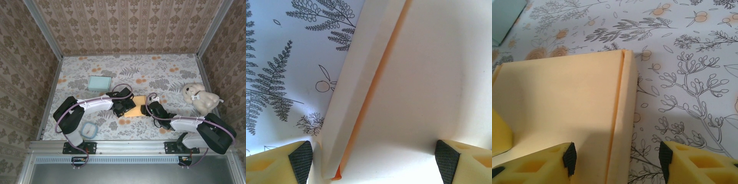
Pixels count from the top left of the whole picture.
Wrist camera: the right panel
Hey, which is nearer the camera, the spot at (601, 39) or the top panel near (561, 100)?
the top panel near (561, 100)

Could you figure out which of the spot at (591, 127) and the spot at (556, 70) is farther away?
the spot at (556, 70)

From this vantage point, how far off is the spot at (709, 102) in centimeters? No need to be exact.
approx. 12 centimeters

